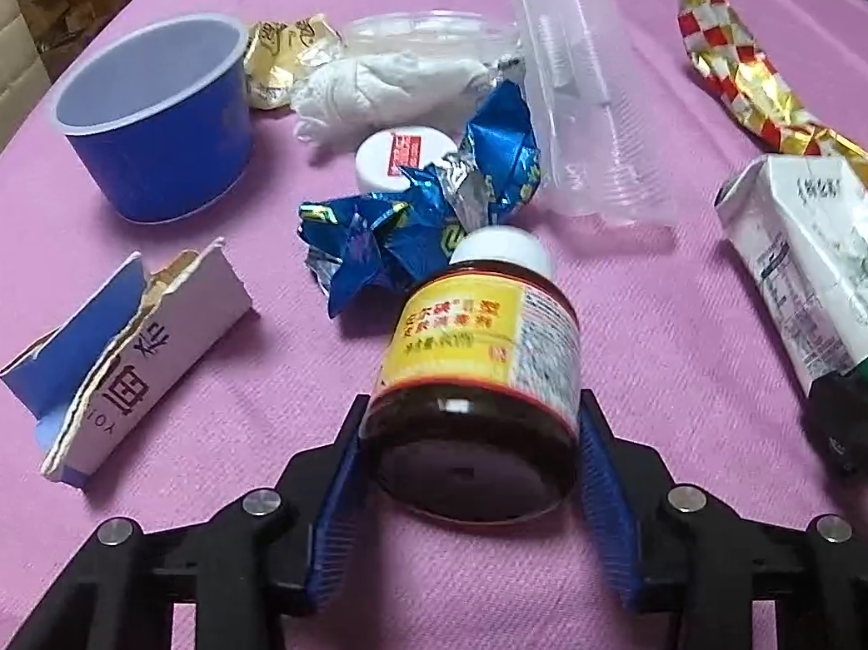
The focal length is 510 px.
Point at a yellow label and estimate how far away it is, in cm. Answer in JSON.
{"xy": [490, 330], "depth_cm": 10.2}
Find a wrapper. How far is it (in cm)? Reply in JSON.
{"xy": [370, 240], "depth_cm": 13.2}
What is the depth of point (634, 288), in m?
0.154
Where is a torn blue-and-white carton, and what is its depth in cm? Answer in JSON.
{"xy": [87, 379], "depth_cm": 9.9}
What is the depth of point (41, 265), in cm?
14.6
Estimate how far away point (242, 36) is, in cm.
15.8
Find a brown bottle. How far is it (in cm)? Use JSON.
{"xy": [466, 435], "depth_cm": 9.1}
